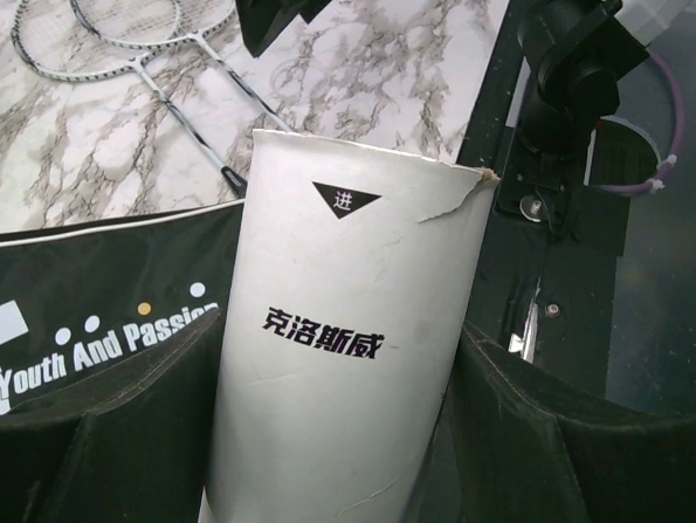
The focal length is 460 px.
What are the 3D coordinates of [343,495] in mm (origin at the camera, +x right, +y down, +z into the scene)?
(-1, 51, 100)

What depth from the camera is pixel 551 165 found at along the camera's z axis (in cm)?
42.7

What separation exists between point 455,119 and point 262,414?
436 mm

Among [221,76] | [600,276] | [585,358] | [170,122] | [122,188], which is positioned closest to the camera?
[585,358]

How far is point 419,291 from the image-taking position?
9.5 cm

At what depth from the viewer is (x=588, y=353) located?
348mm

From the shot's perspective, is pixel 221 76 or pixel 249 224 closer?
pixel 249 224

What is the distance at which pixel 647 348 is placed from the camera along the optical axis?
348 millimetres

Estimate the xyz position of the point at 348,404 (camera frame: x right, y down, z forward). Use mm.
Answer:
(0, 30, 96)

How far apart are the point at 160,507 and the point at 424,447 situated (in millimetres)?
60

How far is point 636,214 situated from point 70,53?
2.110ft

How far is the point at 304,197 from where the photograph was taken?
9.3 centimetres

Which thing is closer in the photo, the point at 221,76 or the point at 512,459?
the point at 512,459

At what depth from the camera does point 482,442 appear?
105 millimetres

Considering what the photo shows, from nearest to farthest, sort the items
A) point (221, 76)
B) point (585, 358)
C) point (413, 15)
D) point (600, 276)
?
point (585, 358) < point (600, 276) < point (221, 76) < point (413, 15)

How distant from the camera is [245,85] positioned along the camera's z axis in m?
0.505

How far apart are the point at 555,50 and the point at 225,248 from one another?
284mm

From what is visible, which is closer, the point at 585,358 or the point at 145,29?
the point at 585,358

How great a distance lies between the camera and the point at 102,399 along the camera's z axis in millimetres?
80

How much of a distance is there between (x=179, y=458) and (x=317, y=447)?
35 mm

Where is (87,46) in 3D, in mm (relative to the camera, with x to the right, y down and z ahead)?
(-314, -259, 554)

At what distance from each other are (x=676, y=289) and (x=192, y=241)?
1.284 feet

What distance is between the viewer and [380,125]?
473mm
